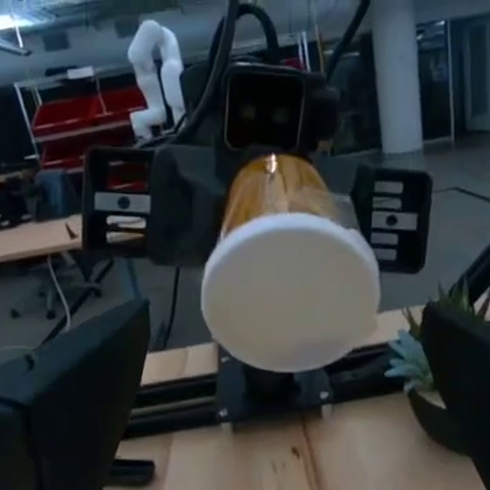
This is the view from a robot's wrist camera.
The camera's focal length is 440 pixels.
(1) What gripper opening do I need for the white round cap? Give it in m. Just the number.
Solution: 0.042
